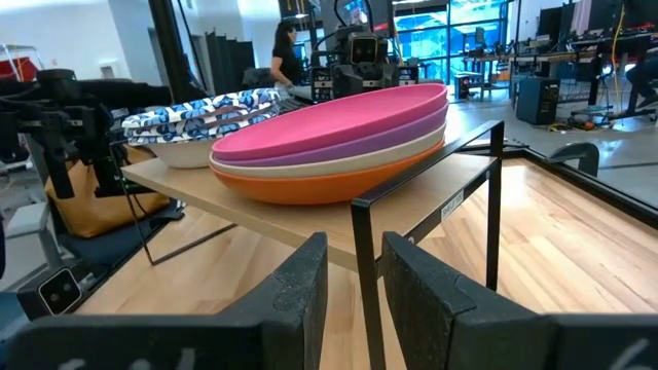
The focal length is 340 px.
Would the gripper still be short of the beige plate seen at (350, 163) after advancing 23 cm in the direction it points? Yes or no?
no

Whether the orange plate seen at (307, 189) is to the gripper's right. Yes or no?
no

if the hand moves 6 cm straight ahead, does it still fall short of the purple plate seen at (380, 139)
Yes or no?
yes

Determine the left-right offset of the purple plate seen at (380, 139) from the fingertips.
Around 2.1 cm to the right.

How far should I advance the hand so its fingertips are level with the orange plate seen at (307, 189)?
I'd say 9.7 cm.

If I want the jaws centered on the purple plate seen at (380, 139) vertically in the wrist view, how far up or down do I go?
Roughly 1.2 cm up.

